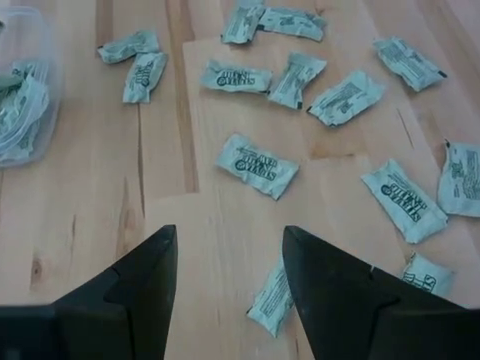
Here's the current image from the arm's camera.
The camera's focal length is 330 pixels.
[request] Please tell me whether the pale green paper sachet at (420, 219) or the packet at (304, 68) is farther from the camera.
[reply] The packet
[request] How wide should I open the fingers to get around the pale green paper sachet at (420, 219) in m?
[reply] 0.030 metres
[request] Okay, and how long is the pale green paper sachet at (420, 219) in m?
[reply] 0.055 metres
